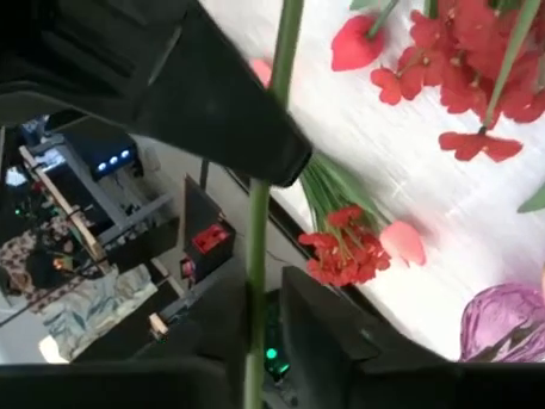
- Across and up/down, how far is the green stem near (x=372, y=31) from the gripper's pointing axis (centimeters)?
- Right by 9.2 cm / up by 8.7 cm
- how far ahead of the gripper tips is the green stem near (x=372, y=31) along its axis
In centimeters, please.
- 20.7 cm
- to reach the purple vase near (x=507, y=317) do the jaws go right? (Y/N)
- Y
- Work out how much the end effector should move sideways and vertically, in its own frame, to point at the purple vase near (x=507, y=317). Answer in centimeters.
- Right by 19.5 cm / down by 11.0 cm
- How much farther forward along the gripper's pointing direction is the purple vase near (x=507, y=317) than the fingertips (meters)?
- 0.145 m
